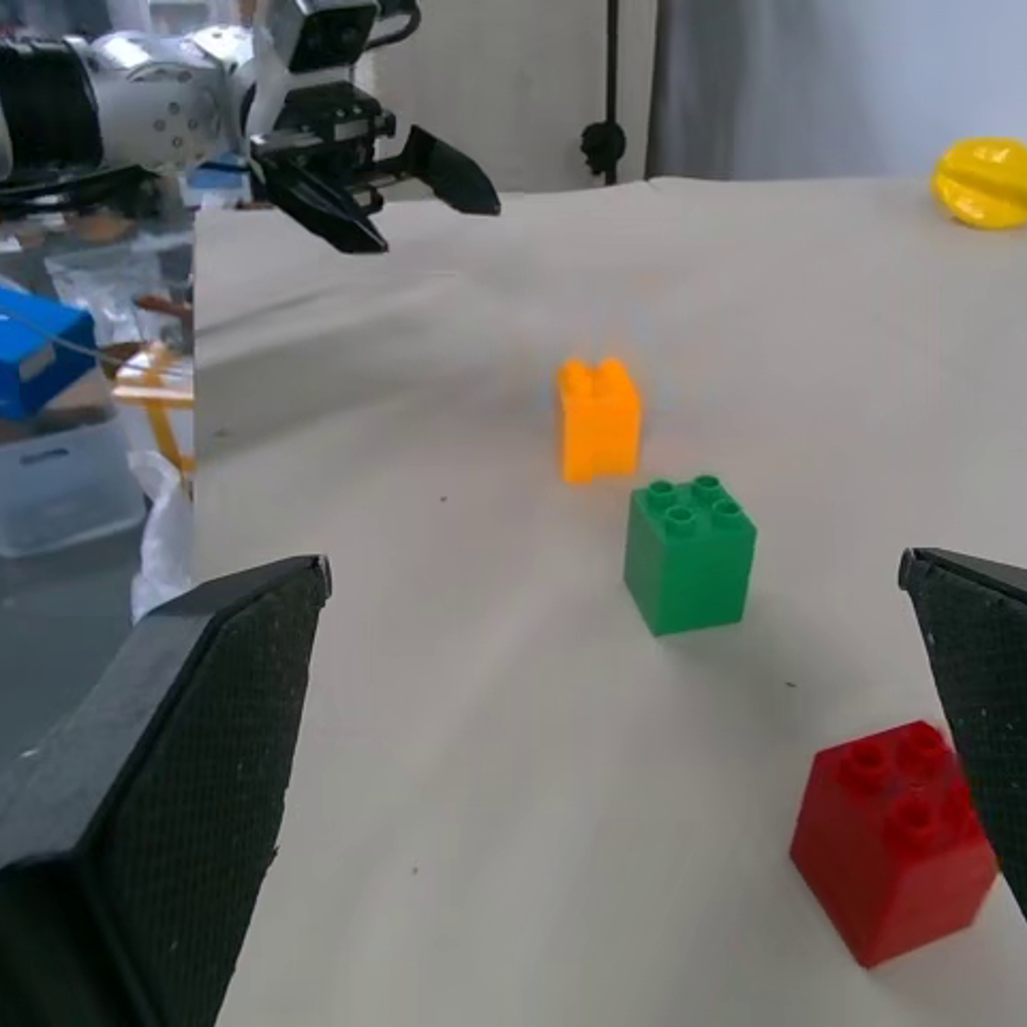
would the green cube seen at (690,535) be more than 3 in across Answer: no
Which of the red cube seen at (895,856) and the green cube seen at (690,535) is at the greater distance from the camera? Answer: green cube
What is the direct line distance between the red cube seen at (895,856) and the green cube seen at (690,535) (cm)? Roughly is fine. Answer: 11
